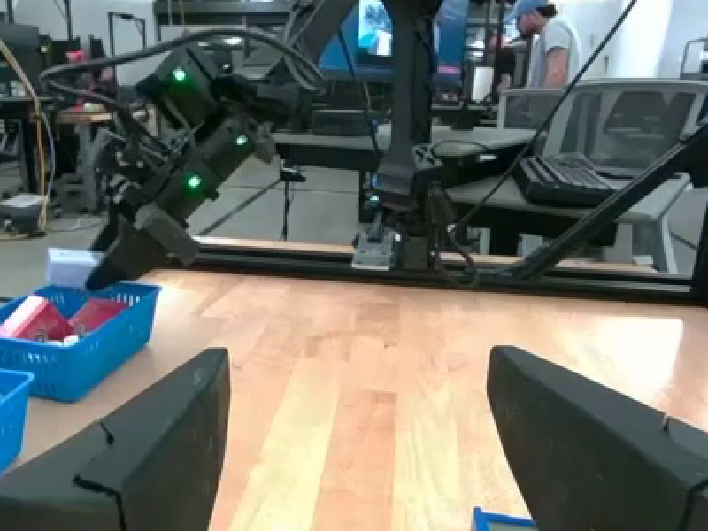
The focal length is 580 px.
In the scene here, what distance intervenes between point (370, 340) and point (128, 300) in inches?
9.77

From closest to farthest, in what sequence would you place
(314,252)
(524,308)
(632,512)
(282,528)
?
(632,512)
(282,528)
(524,308)
(314,252)

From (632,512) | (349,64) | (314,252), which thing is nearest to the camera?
(632,512)

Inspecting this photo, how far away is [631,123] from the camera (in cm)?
180.2

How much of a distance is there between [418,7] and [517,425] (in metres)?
0.64

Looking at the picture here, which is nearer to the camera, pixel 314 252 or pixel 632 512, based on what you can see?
pixel 632 512

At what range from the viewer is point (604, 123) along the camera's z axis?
1.82 m

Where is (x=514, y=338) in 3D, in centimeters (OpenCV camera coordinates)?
(16.8, 7.8, 62.3)

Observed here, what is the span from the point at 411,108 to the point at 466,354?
1.006ft

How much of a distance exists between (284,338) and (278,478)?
224 mm

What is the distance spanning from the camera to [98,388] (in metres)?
0.47

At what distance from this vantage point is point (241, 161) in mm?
539

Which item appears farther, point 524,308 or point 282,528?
point 524,308

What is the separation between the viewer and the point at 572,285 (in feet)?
2.45

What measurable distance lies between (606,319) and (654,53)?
4.39 metres

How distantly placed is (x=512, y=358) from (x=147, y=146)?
0.47 metres

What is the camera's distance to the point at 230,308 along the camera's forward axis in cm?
65.9

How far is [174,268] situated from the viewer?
790 millimetres

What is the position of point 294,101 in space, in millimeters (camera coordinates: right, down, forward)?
(-58, -156, 545)

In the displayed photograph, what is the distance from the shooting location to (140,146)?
1.611ft

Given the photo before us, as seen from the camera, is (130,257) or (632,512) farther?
(130,257)

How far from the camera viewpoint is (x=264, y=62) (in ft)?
1.77

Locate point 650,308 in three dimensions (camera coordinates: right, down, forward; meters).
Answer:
(0.355, 0.052, 0.722)
